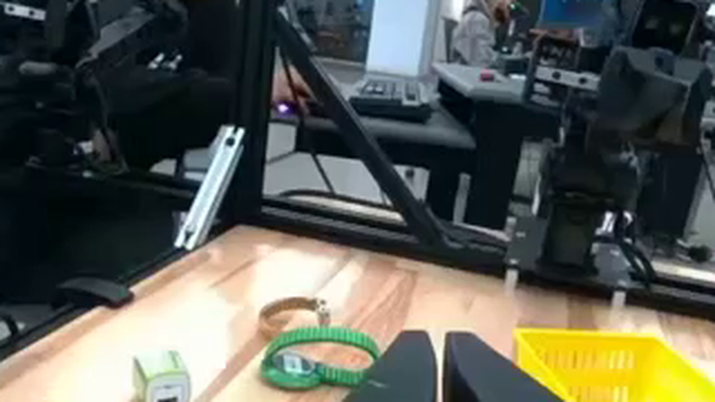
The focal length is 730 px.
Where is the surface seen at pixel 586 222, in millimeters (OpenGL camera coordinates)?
(230, -22, -725)

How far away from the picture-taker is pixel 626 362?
485mm

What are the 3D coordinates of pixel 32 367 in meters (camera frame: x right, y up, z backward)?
(-0.211, -0.108, -0.469)

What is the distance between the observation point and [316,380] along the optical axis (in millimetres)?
487

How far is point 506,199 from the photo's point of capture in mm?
1262

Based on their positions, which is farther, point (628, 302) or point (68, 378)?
point (628, 302)

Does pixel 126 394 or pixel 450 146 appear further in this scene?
pixel 450 146

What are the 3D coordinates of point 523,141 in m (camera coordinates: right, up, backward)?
(0.282, 0.099, -1.230)

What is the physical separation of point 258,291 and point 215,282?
41 mm

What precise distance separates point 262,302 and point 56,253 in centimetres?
39.3

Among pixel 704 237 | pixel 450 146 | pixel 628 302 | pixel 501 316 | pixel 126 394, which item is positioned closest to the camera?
pixel 126 394

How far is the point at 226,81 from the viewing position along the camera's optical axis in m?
0.879

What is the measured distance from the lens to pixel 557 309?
0.690 metres

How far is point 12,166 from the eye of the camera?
870 mm

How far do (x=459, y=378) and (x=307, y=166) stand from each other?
0.961 m

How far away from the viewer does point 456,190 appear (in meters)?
1.274

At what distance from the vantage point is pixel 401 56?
13.893 ft

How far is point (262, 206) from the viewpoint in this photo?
0.837 m

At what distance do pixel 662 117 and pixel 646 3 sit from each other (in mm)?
103

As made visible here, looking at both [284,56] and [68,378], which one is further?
[284,56]

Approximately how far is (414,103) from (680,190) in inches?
107.74

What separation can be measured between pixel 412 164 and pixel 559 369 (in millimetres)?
781

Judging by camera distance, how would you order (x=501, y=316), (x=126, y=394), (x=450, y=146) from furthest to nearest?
(x=450, y=146), (x=501, y=316), (x=126, y=394)
